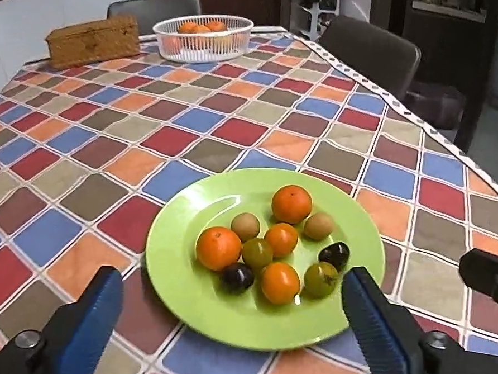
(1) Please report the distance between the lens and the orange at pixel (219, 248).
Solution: about 11.2 in
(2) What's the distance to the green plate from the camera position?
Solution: about 9.7 in
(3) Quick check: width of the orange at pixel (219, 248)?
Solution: about 1.5 in
